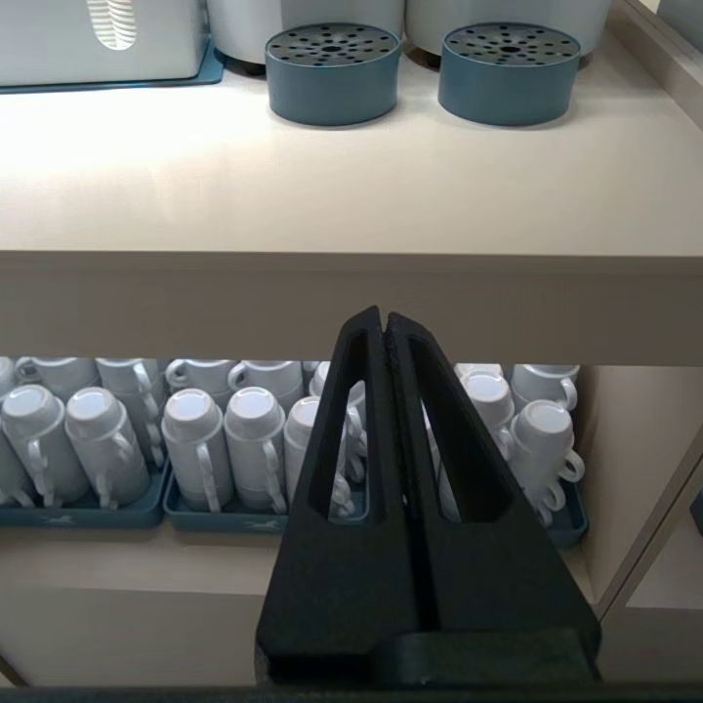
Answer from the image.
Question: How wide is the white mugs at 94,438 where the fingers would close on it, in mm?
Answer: The white mugs at 94,438 has a width of 74 millimeters.

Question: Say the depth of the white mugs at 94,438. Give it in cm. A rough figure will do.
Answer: In this image, the depth of the white mugs at 94,438 is roughly 77 centimeters.

